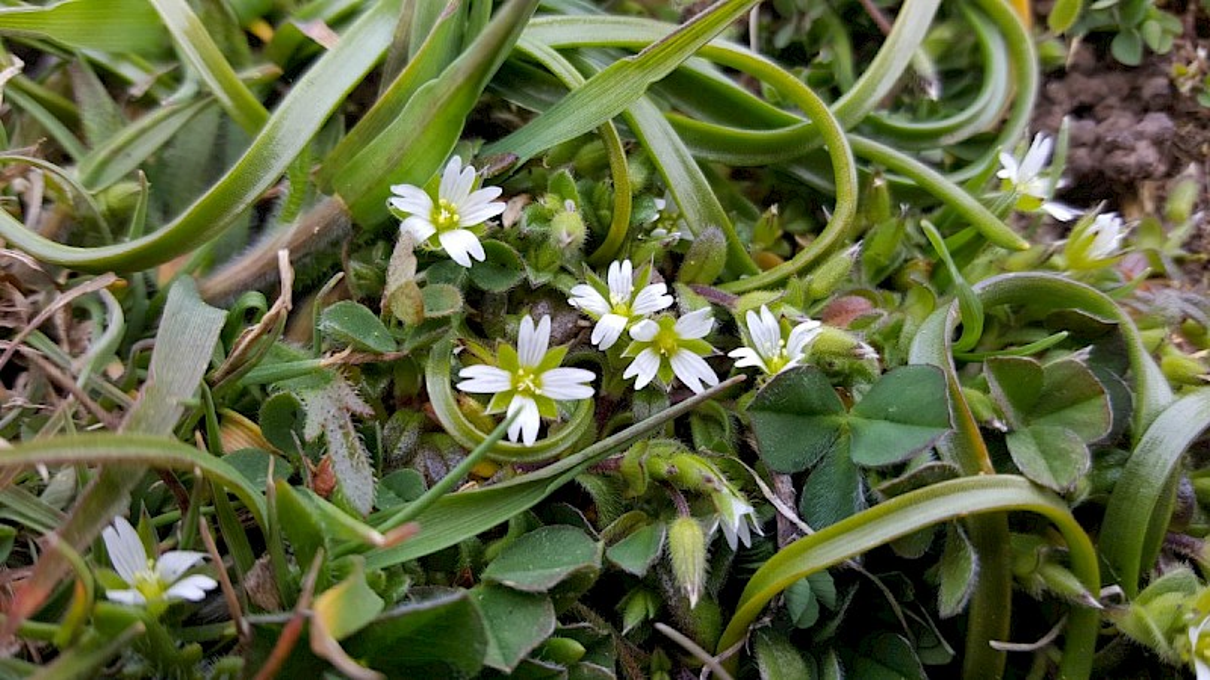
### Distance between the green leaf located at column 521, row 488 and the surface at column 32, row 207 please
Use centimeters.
5.6

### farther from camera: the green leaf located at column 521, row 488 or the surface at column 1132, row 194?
surface at column 1132, row 194

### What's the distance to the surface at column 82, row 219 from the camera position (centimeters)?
12.6

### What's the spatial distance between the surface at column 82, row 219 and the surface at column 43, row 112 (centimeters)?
1.4

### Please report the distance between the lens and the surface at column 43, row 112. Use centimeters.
13.1

